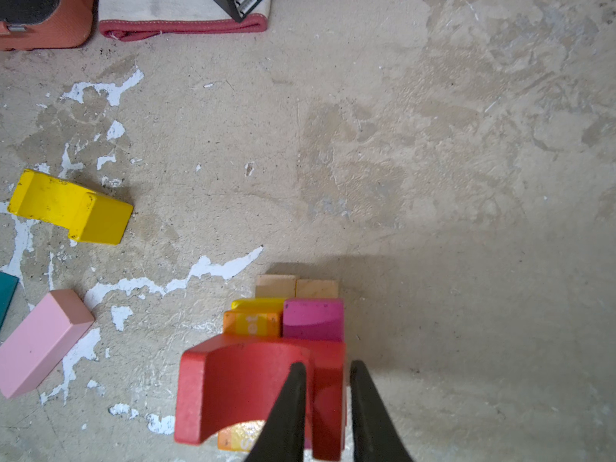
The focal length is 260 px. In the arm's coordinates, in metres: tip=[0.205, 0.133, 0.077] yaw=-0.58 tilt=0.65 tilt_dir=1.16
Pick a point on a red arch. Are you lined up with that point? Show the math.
Red arch: at (236, 384)
Spot straight below the gripper: (322, 378)
Error right in the image ~ -0.036 m
Error up in the image ~ -0.006 m
Image right, in the arm's axes = (cos(yaw), sin(yaw)) = (cos(-0.58), sin(-0.58)) = (0.836, -0.548)
Image up, in the arm's axes = (-sin(yaw), cos(yaw)) = (0.548, 0.836)
Move = error right * image right + error up * image up = -0.036 * (0.836, -0.548) + (-0.006) * (0.548, 0.836) = (-0.033, 0.015) m
New position = tip + move = (0.205, 0.133) + (-0.033, 0.015) = (0.172, 0.148) m
Length of the move = sqrt((-0.033)**2 + 0.015**2) = 0.036 m
Lined up (within 0.02 m)? 0.036 >= 0.02, so no
